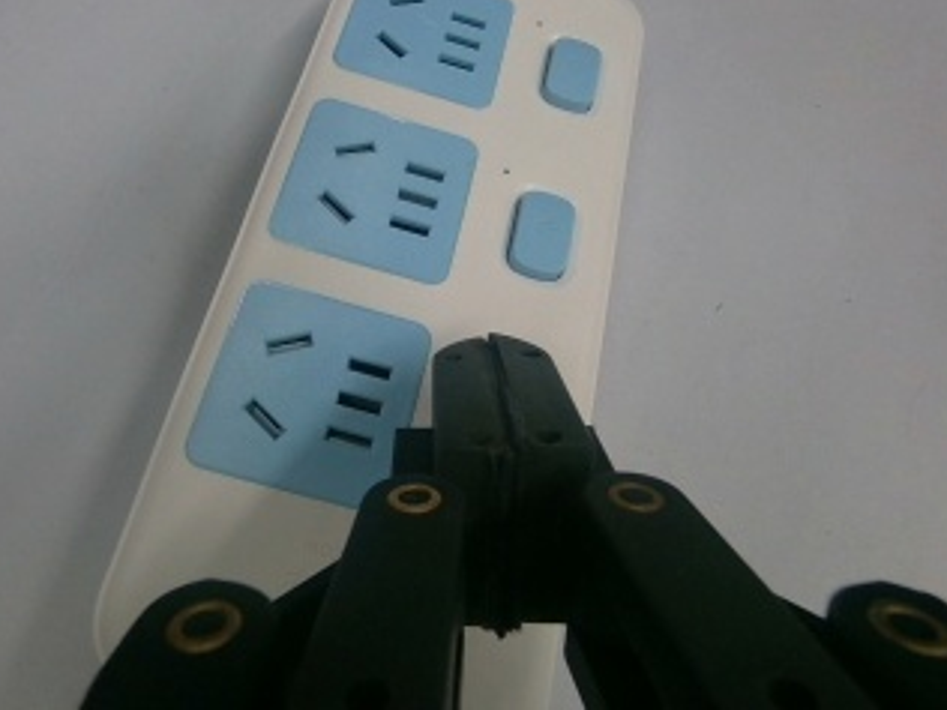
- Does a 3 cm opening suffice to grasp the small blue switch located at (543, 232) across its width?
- yes
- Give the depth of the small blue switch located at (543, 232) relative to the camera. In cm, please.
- Its depth is about 12.9 cm.
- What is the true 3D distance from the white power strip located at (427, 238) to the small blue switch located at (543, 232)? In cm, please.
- About 2.4 cm apart.
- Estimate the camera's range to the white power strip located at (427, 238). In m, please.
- About 0.126 m.
